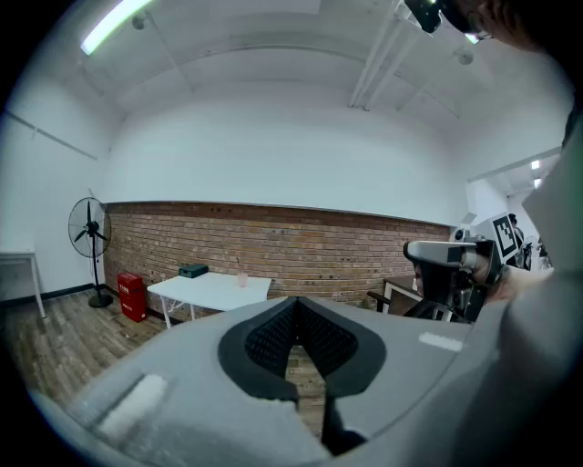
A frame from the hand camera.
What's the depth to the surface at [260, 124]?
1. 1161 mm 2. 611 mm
1.

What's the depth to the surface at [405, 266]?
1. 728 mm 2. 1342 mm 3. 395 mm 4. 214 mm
2.

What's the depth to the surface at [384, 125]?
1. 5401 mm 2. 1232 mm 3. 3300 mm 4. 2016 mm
2.

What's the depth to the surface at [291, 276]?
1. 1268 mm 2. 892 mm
1.

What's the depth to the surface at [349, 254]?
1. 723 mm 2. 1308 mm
2.

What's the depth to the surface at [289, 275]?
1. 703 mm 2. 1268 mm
2.

